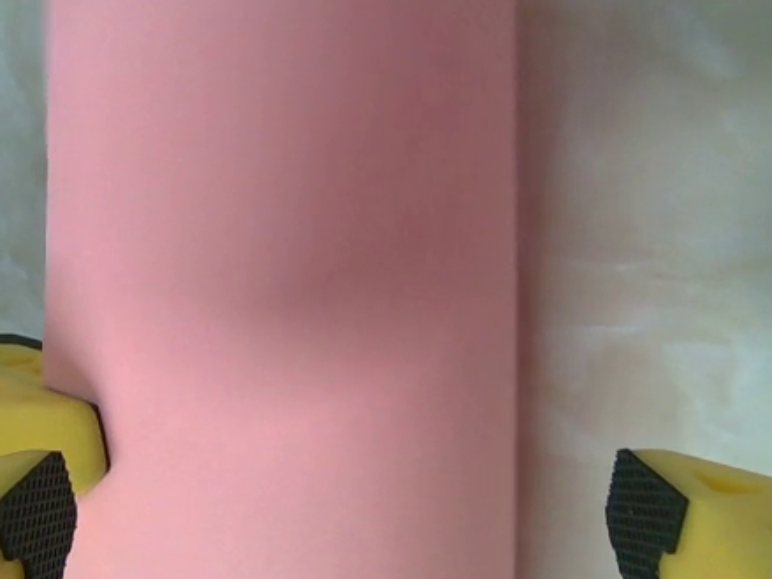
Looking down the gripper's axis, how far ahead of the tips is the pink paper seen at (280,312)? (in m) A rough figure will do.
0.03 meters

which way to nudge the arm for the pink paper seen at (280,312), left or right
left

